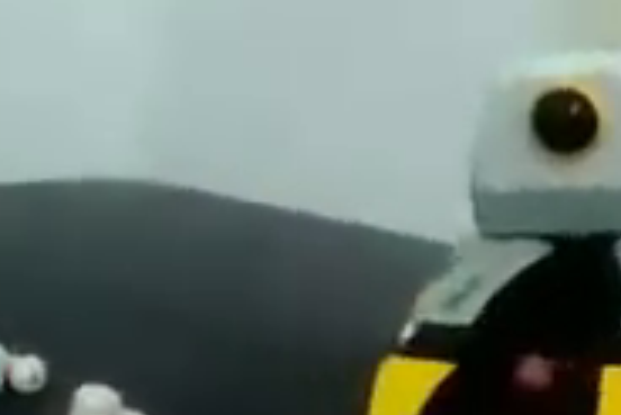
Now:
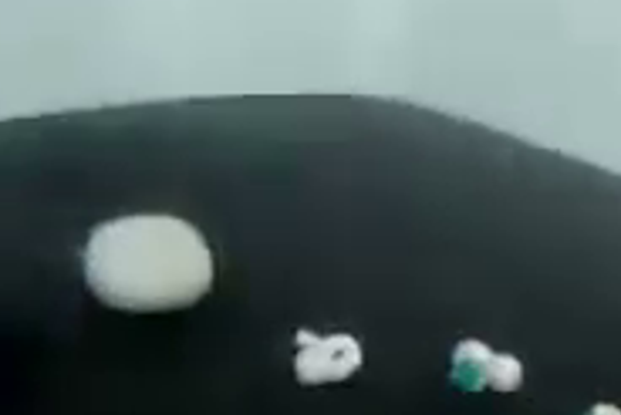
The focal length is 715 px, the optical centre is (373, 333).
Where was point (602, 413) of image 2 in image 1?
[87, 392]
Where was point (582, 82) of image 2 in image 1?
[303, 132]
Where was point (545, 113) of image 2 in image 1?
[271, 169]
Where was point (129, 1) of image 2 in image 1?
out of view
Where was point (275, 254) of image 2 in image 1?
out of view
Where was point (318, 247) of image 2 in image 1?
out of view
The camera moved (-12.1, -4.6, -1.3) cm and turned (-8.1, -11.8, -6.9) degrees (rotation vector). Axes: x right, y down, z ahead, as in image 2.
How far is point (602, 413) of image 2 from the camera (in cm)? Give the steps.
Same point in image 1: (87, 392)
Lens distortion: too large to triangulate
Depth ≈ 23.4 cm
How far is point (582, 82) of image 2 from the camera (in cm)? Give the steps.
Same point in image 1: (303, 132)
Lens distortion: too large to triangulate
Depth ≈ 73.2 cm
